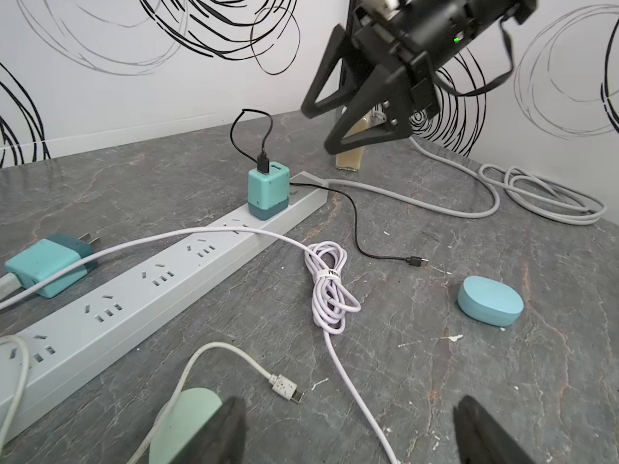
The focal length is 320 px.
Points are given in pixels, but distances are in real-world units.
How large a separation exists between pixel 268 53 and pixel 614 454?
2.377 ft

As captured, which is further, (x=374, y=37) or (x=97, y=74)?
(x=97, y=74)

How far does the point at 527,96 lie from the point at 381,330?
1.735 feet

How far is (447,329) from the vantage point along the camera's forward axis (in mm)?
291

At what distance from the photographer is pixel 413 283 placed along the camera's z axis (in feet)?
1.090

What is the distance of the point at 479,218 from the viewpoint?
1.440ft

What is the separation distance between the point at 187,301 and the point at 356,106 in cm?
21.5

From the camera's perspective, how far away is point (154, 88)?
1.794 ft

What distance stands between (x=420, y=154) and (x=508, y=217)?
0.686ft

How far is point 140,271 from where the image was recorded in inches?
11.13

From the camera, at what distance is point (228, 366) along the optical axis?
25.7cm

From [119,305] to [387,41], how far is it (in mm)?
285

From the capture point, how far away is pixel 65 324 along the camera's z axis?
0.793 feet

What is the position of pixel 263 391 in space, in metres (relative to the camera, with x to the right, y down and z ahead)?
(-0.032, 0.111, 0.244)

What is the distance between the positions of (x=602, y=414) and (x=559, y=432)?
0.161 feet

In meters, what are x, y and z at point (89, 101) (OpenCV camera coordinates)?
(-0.316, -0.179, 0.501)

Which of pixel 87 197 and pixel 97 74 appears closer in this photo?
pixel 87 197

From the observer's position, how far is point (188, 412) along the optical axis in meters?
0.206

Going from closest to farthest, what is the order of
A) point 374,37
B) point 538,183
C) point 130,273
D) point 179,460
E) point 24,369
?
1. point 179,460
2. point 24,369
3. point 374,37
4. point 130,273
5. point 538,183

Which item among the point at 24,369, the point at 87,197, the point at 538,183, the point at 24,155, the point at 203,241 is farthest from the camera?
the point at 538,183

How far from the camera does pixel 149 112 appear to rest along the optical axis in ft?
1.828

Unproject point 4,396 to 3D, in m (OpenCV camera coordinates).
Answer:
(-0.171, 0.087, 0.205)
